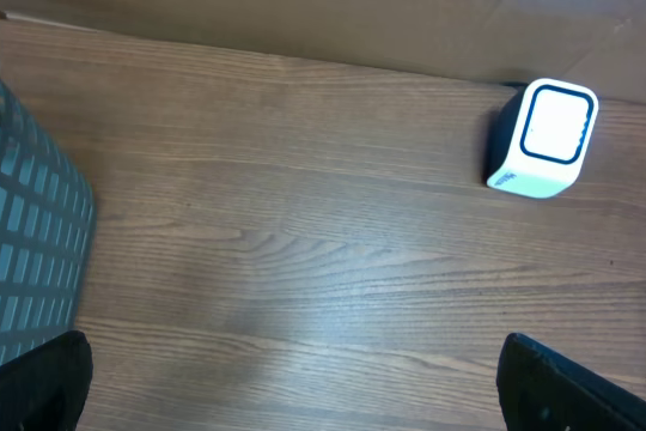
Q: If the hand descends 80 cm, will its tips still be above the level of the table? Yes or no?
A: No
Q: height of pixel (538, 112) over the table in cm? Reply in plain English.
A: Measured up from the table, pixel (538, 112) is at 7.9 cm.
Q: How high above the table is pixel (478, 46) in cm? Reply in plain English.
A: Measured up from the table, pixel (478, 46) is at 6.2 cm.
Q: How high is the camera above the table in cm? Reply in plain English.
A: The camera is 47.5 cm above the table.
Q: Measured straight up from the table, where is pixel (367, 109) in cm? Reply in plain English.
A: Measured up from the table, pixel (367, 109) is at 0.0 cm.
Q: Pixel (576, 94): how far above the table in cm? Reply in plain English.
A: Measured up from the table, pixel (576, 94) is at 9.0 cm.
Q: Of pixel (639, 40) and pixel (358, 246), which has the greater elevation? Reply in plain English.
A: The one that's higher is pixel (639, 40).
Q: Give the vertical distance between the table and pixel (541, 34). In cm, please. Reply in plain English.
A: Pixel (541, 34) is 9.6 cm above the table.
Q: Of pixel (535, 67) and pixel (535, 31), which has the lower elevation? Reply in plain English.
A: The one that's lower is pixel (535, 67).
